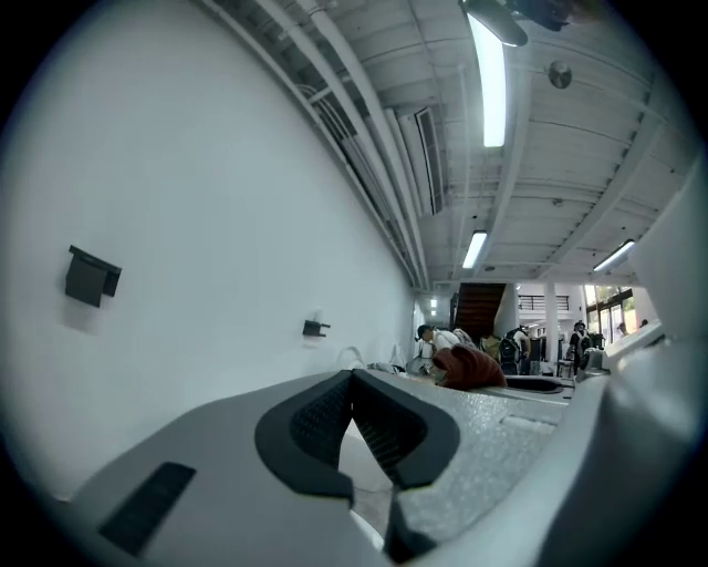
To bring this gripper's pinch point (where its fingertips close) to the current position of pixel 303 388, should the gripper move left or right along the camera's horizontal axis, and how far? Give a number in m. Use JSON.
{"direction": "left", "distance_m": 0.033}

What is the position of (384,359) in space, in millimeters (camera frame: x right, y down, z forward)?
(509, 1183, 2492)

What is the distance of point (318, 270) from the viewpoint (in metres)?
1.197

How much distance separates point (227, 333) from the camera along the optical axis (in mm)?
636

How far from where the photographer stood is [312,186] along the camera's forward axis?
1112mm

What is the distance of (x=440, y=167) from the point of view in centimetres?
141.2

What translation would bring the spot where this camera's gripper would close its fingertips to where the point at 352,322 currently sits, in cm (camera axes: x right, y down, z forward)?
(-0.7, 32.6, 152.8)

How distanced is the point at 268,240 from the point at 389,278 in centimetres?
214.9

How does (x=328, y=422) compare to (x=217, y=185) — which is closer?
(x=328, y=422)

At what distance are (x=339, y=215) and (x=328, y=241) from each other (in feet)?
1.033

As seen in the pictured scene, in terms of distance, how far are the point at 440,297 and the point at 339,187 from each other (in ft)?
13.552

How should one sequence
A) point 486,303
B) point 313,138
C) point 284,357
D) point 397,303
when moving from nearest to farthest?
1. point 284,357
2. point 313,138
3. point 397,303
4. point 486,303

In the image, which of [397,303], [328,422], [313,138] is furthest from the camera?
[397,303]

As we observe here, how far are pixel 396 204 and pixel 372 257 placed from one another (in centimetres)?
70.7

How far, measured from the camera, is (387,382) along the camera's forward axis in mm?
85

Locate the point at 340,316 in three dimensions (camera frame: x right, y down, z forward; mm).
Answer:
(-106, 276, 1444)

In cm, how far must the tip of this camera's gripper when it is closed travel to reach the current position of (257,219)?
90.5

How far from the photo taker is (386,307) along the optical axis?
8.422 ft

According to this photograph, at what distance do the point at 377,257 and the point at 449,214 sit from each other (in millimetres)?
1293

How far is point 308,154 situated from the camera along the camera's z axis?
1.039 metres

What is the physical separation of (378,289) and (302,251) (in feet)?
4.654

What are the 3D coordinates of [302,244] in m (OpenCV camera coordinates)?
(-0.326, -0.266, 1.055)

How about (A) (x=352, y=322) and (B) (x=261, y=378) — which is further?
(A) (x=352, y=322)

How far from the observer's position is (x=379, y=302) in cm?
230.6

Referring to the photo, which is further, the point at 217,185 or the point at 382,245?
the point at 382,245

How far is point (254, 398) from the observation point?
63 millimetres

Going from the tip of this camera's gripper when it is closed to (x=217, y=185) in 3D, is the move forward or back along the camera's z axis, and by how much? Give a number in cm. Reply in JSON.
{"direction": "forward", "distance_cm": 44.6}
